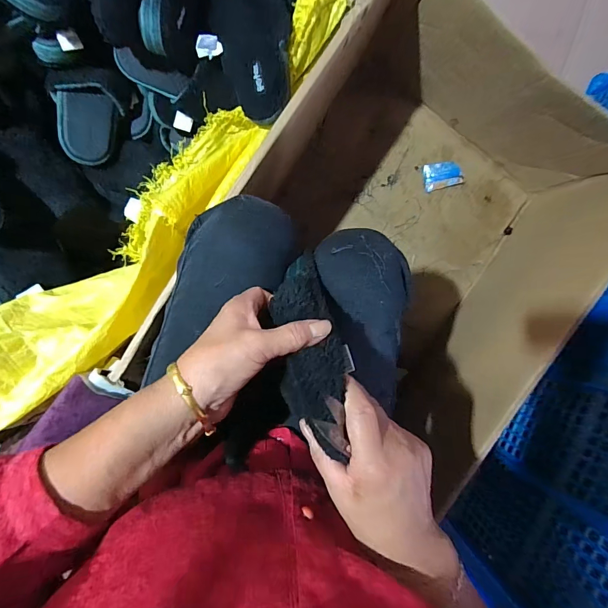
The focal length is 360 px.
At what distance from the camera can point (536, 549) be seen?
518 millimetres

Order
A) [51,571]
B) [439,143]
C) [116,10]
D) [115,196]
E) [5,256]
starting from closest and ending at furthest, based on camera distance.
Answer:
[51,571], [116,10], [5,256], [115,196], [439,143]

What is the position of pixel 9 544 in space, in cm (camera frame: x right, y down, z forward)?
(-16.9, 13.7, 19.7)

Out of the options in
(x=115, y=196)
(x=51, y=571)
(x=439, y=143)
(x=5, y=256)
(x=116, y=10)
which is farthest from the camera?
(x=439, y=143)

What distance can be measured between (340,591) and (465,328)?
58.0 cm

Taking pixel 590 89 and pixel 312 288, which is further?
pixel 590 89

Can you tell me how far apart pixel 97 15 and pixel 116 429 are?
45.6cm

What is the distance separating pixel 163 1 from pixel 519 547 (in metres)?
0.841

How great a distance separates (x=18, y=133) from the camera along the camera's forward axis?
19.14 inches

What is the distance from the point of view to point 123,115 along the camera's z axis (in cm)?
55.4

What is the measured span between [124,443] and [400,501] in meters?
0.184

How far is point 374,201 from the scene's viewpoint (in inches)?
29.85

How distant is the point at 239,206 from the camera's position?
34.2cm

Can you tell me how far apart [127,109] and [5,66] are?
0.526 ft

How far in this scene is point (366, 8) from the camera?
17.65 inches

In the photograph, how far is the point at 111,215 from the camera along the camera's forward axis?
0.598 m

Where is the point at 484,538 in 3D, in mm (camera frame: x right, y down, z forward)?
(275, 362, 589)

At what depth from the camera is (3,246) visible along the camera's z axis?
0.496 metres

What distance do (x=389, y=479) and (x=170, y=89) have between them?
1.816ft

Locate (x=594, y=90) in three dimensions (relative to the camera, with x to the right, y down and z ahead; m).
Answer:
(0.607, -0.450, 0.811)

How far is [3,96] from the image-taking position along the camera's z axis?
46.2 centimetres

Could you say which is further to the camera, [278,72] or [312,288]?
[278,72]

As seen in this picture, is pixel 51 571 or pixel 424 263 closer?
pixel 51 571
